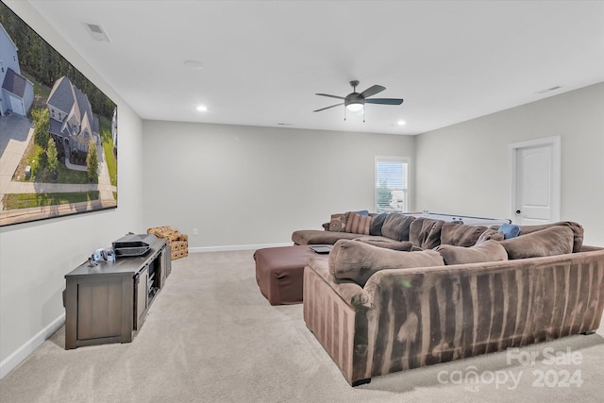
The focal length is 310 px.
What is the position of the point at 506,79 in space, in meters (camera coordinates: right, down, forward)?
(2.46, -1.47, 3.73)

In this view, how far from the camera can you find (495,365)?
80.7 inches

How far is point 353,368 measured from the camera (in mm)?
1795

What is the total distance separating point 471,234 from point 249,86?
122 inches

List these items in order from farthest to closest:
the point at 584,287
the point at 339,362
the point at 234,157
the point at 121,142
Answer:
the point at 234,157 → the point at 121,142 → the point at 584,287 → the point at 339,362

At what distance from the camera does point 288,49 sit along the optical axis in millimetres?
2959

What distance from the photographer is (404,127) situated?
653 centimetres

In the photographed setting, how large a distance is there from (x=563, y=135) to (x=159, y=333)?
5.45 meters

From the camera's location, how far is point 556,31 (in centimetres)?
262

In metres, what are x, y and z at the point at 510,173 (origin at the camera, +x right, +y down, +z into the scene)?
(3.37, -0.46, 5.00)

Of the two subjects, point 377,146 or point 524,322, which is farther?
point 377,146

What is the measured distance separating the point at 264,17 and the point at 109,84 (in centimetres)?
257

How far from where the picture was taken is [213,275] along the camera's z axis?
434 cm

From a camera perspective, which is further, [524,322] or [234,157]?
[234,157]

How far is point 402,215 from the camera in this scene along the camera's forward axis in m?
4.98

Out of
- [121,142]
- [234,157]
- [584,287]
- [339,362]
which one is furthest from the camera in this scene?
[234,157]

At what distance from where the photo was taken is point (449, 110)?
5.16 metres

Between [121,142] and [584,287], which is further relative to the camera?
[121,142]

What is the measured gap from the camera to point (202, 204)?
6020 millimetres

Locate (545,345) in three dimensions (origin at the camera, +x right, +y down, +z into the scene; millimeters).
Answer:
(1808, 1074, 2301)

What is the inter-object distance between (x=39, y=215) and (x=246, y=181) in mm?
4075

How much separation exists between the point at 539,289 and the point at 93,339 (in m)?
3.28

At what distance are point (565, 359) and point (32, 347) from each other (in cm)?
379
